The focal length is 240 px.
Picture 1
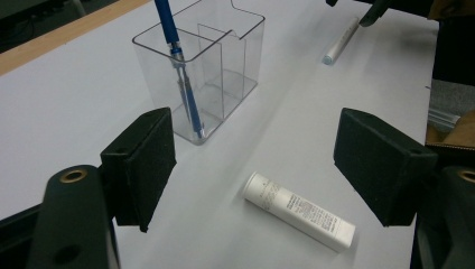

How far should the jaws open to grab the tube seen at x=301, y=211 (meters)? 0.023 metres
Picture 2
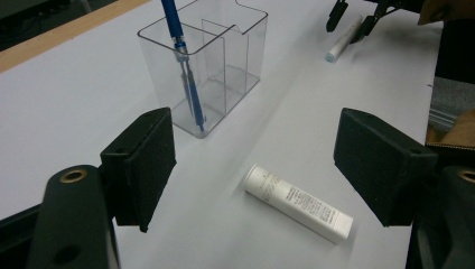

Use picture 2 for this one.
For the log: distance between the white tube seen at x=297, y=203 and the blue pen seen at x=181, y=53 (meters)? 0.147 metres
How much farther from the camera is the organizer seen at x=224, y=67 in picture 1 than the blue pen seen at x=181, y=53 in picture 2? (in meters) 0.040 metres
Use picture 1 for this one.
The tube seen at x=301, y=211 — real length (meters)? 0.089 metres
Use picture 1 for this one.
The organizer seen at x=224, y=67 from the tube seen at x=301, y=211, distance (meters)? 0.140 metres
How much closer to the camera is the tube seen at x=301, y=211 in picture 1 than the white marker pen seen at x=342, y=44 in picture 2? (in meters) 0.174 metres
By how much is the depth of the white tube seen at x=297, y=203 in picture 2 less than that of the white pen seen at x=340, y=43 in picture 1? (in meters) 0.175 metres
